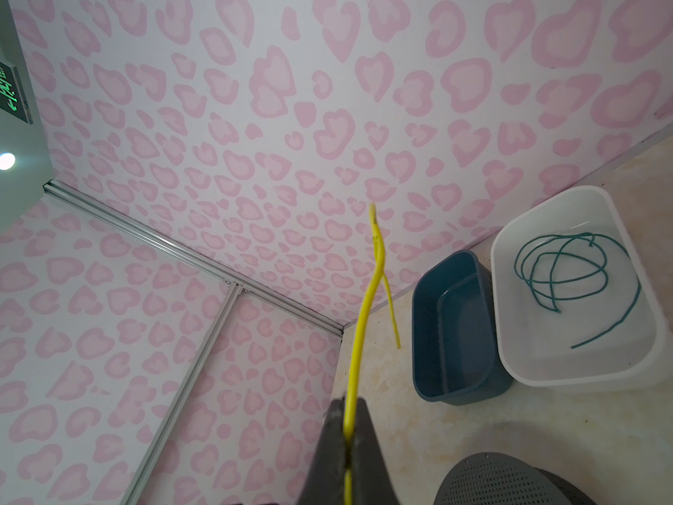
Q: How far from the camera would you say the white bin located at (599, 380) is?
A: Around 26.6 centimetres.
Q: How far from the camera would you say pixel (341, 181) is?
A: Around 59.8 centimetres.
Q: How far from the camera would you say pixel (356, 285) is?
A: Around 84.6 centimetres.
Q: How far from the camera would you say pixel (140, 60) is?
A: Around 52.5 centimetres.
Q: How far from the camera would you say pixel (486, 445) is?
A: Around 39.5 centimetres.
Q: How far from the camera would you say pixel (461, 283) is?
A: Around 57.1 centimetres.
